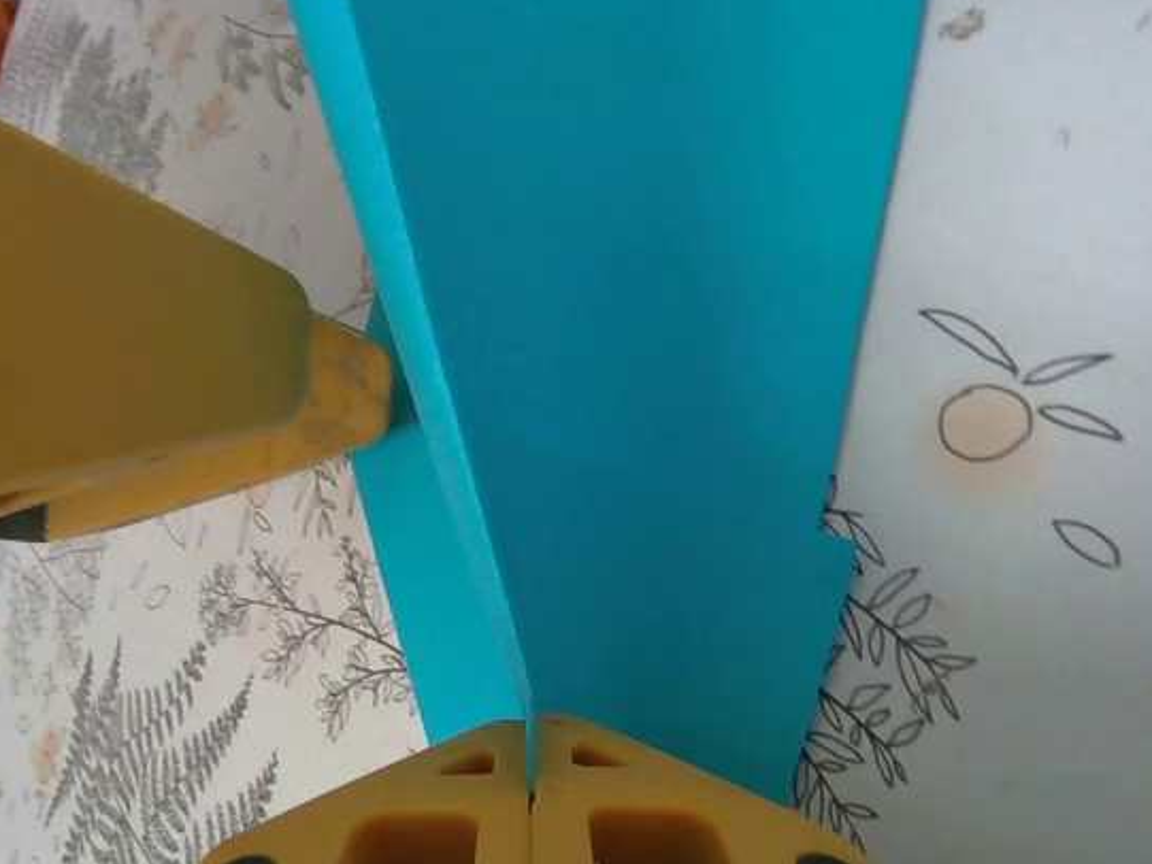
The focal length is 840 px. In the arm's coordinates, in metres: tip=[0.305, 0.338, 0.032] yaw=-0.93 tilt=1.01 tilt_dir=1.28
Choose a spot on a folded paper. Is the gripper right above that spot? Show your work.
Folded paper: pixel (654, 330)
Going straight down, the gripper lands at: (628, 754)
Gap right in the picture ≈ 0.020 m
Gap up in the picture ≈ 0.045 m
Picture right, in the arm's axes = (cos(yaw), sin(yaw)) = (cos(-0.93), sin(-0.93)) = (0.598, -0.802)
Picture up, in the arm's axes = (-sin(yaw), cos(yaw)) = (0.802, 0.598)
Move = gap right · picture right + gap up · picture up = 0.020 · (0.598, -0.802) + 0.045 · (0.802, 0.598) = (0.048, 0.011) m
New position = tip + move = (0.305, 0.338) + (0.048, 0.011) = (0.353, 0.349) m
Distance to move = √(0.048² + 0.011²) = 0.049 m
Lined up (within 0.02 m)? 0.049 ≥ 0.02, so no
